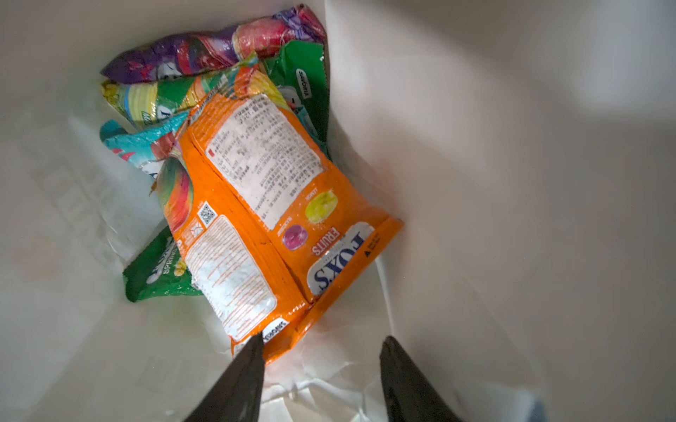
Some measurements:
Operator: Would the gripper's fingertips need to travel 20 cm or less in a straight line to reach the orange pouch at pixel (289, 191)?
(A) Yes (B) No
Robot: A
Operator: When the green pouch at pixel (158, 274) is moved over to the orange pouch at pixel (289, 191), does it end up farther from the camera or closer to it?
(A) closer (B) farther
Robot: A
Operator: Does the gripper move toward the green pouch at pixel (158, 274) when it travels right?
(A) No (B) Yes
Robot: A
Operator: Looking at the picture, is the orange pouch at pixel (289, 191) down or up from the green pouch at pixel (158, 274)? Just say which.
(A) up (B) down
Robot: A
